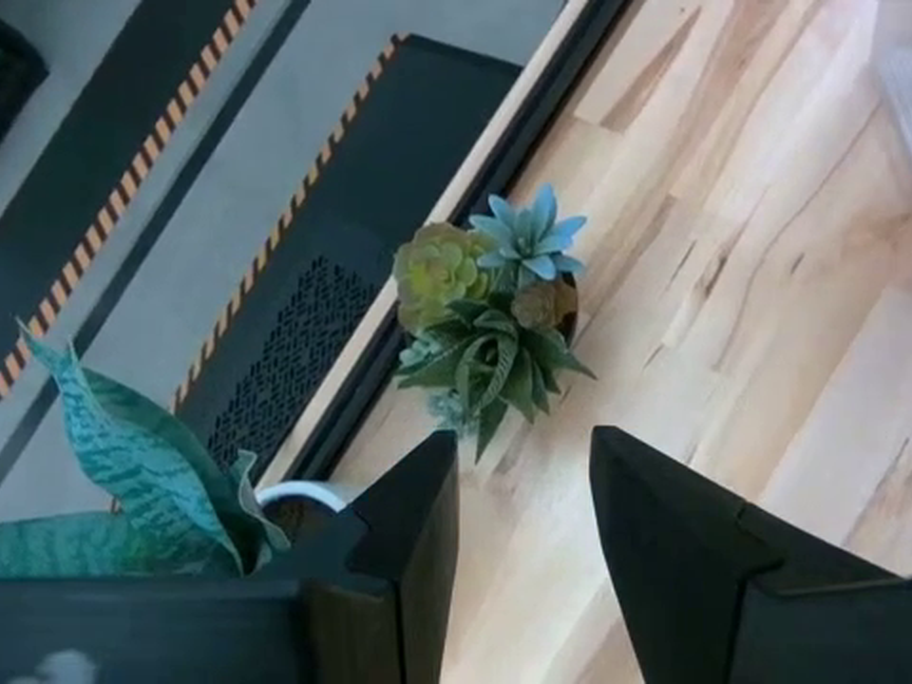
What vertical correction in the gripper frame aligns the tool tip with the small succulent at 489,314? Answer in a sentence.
Go 29 mm down.
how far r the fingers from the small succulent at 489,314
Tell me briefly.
186 mm in a straight line.
